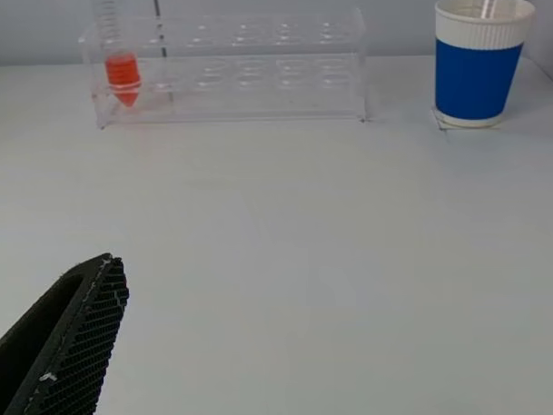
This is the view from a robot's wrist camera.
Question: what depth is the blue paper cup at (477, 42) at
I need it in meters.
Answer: approximately 0.450 m

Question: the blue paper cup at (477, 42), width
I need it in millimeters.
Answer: approximately 64 mm

